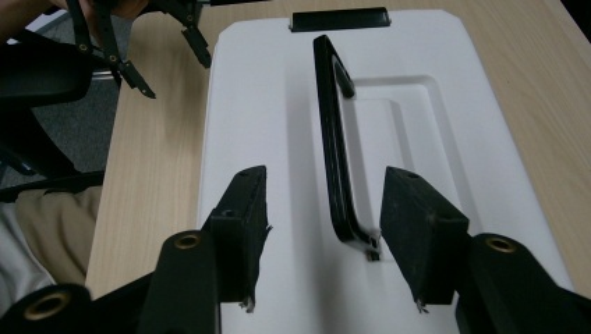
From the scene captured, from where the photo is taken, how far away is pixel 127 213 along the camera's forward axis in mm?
310

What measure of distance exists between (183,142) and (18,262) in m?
0.237

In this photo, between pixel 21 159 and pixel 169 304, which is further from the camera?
pixel 21 159

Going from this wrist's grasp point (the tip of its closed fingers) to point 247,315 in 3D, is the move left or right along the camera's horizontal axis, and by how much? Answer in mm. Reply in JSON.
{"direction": "left", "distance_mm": 30}

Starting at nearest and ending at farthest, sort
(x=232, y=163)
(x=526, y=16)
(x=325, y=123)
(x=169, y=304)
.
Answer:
(x=169, y=304), (x=325, y=123), (x=232, y=163), (x=526, y=16)

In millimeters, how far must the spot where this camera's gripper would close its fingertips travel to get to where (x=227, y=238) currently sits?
49

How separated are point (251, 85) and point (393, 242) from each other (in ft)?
0.454

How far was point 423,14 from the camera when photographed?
0.214 m

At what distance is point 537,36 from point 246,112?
1.408 ft

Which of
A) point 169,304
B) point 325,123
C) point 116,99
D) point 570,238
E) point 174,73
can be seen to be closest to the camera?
point 169,304

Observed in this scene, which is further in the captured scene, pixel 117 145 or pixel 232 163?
pixel 117 145

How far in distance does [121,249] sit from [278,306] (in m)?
0.228

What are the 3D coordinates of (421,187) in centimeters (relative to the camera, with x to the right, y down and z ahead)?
(3.5, 0.6, 8.3)

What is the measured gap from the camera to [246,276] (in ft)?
0.245

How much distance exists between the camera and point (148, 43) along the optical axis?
0.411 m

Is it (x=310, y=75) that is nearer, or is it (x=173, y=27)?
(x=310, y=75)

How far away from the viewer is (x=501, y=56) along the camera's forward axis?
38.3cm

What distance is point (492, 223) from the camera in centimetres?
15.1

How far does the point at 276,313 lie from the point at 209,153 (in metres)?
0.092

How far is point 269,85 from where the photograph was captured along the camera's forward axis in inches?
7.55

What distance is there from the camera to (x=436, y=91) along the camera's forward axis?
0.187 metres

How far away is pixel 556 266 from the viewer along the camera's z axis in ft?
0.424

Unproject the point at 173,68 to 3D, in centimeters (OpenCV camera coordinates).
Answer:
(-15.6, -12.6, 38.9)

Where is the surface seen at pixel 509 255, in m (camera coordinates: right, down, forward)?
(0.046, 0.019, 0.064)

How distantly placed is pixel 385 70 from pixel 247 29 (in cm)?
10.0

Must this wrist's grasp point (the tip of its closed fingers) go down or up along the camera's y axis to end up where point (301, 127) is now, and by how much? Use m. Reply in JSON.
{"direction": "up", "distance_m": 0.030}

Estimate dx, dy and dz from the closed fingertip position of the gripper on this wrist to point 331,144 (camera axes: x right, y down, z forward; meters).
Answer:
(0.006, -0.016, 0.015)
